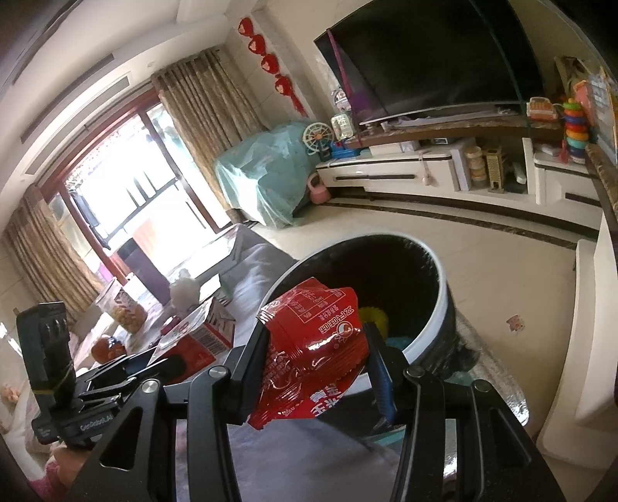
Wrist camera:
Prompt: Which one is farther, camera-wise: the spot at 359,168 or the spot at 170,204?
Response: It would be the spot at 170,204.

Prompt: How far is the spot at 292,61 from me, looking through this camera?
Response: Depth: 1.37 metres.

Prompt: Which one is more distant from the lens: the spot at 415,428 or the spot at 493,359?
Response: The spot at 493,359 is deeper.

Prompt: what depth is the spot at 443,153 at
Response: Maybe 0.83 metres.

Prompt: How far does the spot at 292,61 sit from the spot at 167,250?
Response: I get 2.79 metres.

Prompt: Please tell me the depth of the spot at 167,250 as seen from the camera.
Response: It's roughly 2.88 metres from the lens.

